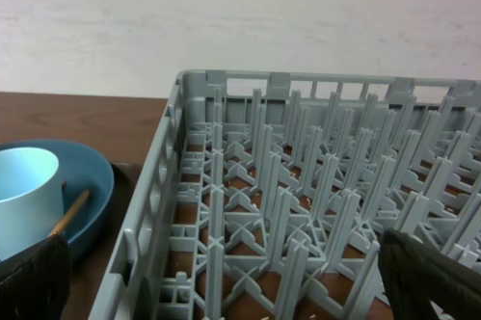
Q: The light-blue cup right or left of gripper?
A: Left
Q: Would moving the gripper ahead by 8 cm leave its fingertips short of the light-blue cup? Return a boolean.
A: True
